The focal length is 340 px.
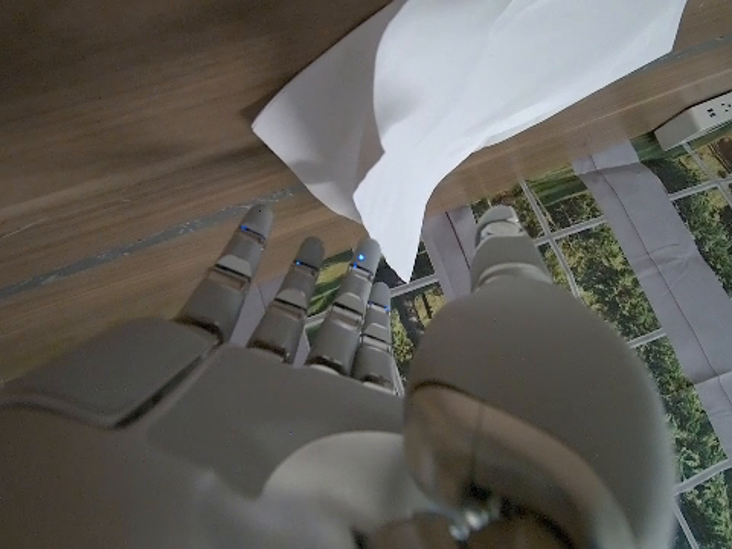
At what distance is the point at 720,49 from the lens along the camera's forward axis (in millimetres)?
407

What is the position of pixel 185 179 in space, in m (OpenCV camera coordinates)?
(-0.116, -0.056, 0.222)

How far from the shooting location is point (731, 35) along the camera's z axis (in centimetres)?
38.3

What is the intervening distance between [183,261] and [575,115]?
46.7 cm

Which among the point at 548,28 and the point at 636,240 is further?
the point at 636,240

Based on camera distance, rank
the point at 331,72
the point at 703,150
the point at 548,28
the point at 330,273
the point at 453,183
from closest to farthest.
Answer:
the point at 331,72 → the point at 548,28 → the point at 453,183 → the point at 330,273 → the point at 703,150

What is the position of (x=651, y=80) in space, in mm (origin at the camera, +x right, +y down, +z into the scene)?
(345, -216, 409)

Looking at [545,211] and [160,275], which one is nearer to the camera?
[160,275]

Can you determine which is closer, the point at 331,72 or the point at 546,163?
the point at 331,72

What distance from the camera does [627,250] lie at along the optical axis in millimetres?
592

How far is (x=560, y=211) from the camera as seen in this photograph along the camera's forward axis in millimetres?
608

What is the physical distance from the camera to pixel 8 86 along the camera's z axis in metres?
0.13

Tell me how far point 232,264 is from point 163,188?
0.13 metres

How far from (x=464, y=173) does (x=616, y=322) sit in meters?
0.37

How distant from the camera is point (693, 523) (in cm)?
47.3

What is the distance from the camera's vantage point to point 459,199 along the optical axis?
549mm

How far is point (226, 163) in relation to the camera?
22.4 cm

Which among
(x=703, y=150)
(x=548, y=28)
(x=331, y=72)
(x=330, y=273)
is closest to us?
(x=331, y=72)

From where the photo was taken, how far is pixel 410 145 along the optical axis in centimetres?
20.9

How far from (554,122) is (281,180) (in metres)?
0.33

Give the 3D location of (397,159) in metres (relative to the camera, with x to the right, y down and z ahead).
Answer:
(0.019, -0.063, 0.202)

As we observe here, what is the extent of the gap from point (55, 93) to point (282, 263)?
0.34m

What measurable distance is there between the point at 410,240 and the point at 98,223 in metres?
0.22
